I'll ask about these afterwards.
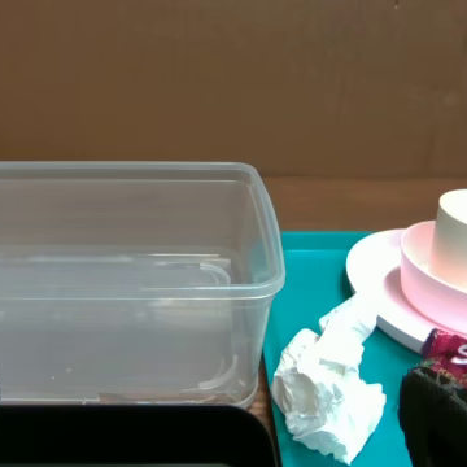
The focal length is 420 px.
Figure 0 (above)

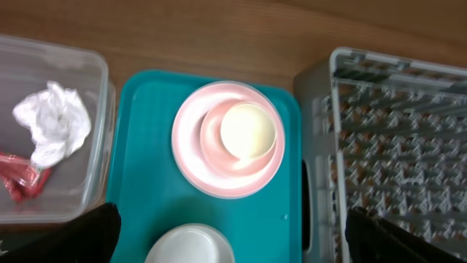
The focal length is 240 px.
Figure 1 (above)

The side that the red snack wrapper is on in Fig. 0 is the right.
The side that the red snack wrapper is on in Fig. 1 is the left.
